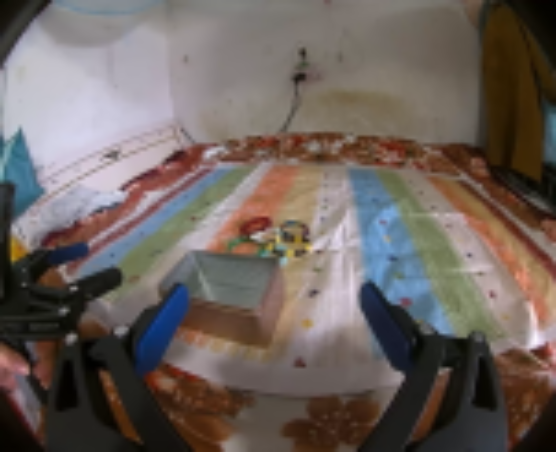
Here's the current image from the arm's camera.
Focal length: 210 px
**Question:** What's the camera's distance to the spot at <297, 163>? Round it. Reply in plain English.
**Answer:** Around 94 centimeters.

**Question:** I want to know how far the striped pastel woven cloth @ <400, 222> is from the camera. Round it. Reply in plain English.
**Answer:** 45 centimeters, roughly.

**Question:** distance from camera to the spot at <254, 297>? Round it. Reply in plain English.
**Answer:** The depth is 30 centimeters.

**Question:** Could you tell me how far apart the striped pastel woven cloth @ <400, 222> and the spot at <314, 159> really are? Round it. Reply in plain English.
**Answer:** 63 centimeters

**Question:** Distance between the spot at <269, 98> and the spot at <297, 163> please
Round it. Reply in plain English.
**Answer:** It's about 53 centimeters.

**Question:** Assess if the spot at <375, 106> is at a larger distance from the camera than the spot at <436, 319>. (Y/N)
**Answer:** Y

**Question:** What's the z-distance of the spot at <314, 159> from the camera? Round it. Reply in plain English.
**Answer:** About 98 centimeters from the camera.

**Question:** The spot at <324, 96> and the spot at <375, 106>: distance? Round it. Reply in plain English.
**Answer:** It's about 30 centimeters.

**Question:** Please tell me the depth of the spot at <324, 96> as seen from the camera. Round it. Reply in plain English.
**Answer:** 102 centimeters, roughly.

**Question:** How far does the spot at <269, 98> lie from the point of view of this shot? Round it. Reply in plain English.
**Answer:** The spot at <269, 98> sits about 111 centimeters away.

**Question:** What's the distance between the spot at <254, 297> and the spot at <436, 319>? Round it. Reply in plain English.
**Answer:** They're about 27 centimeters apart.

